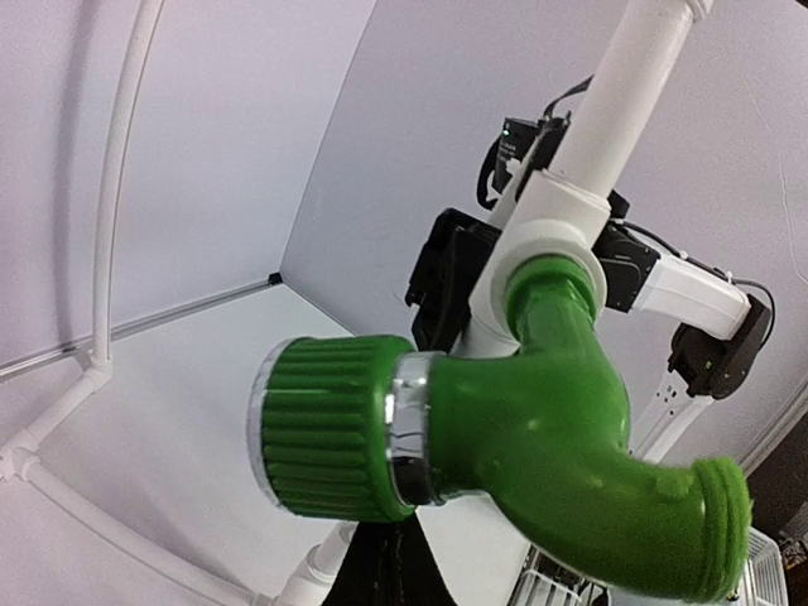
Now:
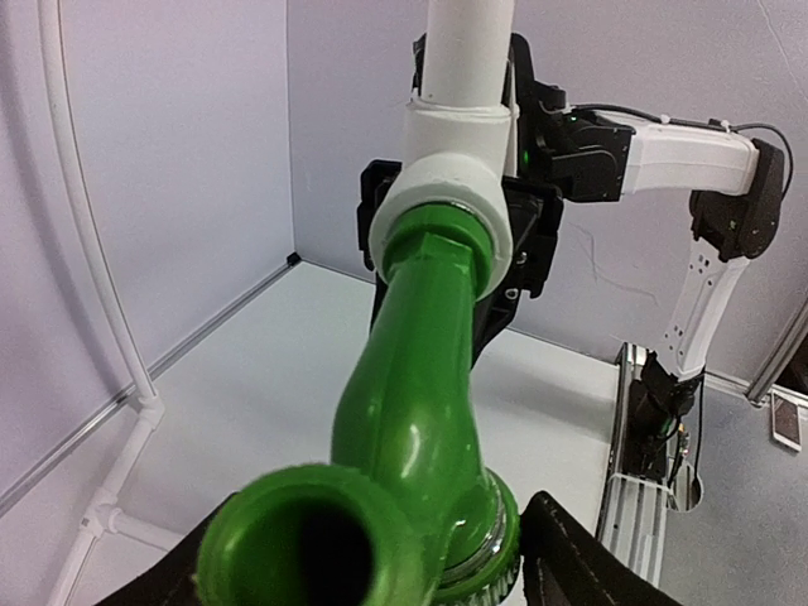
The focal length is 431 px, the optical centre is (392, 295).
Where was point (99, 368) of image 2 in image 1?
[60, 310]
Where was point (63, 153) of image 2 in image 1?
[124, 87]
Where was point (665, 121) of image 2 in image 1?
[683, 257]
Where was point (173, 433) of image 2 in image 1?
[113, 402]
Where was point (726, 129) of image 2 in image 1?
[728, 279]
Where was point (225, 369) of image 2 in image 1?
[181, 359]
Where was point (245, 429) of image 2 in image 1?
[185, 424]
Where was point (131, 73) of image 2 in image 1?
[204, 43]
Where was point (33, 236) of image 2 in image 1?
[52, 155]
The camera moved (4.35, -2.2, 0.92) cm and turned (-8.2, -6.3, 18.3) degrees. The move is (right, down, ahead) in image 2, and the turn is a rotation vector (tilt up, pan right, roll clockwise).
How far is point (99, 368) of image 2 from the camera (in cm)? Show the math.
In image 1: (60, 310)
Lens distortion: too large to triangulate
Estimated depth ≈ 57.2 cm
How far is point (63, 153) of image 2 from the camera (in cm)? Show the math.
In image 1: (124, 87)
Lens distortion: too large to triangulate
Estimated depth ≈ 32.9 cm
